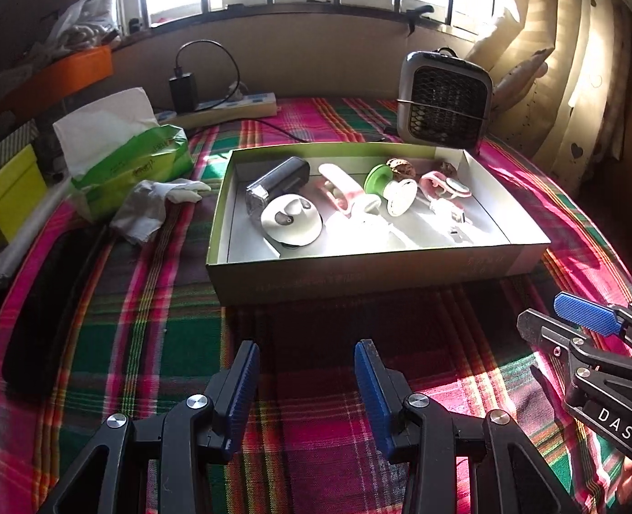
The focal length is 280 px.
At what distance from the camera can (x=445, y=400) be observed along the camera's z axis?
122mm

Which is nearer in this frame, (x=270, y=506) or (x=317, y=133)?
(x=270, y=506)

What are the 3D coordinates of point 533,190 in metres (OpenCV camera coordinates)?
(0.301, -0.098, 0.294)

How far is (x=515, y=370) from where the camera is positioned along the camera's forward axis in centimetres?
13.1

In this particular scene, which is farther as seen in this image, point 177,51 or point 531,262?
point 177,51

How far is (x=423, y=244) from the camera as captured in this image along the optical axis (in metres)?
0.201

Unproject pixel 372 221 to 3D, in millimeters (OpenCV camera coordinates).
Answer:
(39, -25, 193)

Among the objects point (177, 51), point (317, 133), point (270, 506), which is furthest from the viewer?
point (177, 51)

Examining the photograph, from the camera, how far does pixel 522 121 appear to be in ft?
1.841

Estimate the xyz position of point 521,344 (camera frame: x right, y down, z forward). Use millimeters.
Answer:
(138, 55, 143)

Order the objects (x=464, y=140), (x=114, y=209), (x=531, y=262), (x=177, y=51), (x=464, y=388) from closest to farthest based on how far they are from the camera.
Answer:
(x=464, y=388)
(x=531, y=262)
(x=114, y=209)
(x=464, y=140)
(x=177, y=51)

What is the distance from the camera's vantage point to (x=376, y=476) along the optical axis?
97mm

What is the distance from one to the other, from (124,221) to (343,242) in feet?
0.626

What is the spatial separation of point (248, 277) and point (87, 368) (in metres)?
0.126

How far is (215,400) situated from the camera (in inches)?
2.93

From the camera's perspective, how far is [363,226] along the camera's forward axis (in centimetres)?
20.1

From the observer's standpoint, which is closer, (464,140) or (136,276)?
(136,276)

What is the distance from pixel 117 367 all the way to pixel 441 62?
413mm

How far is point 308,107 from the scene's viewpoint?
452mm

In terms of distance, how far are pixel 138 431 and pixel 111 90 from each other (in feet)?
2.300

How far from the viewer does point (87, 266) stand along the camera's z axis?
18.2 cm

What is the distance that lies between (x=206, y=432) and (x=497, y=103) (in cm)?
70.2

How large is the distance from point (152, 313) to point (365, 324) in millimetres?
133
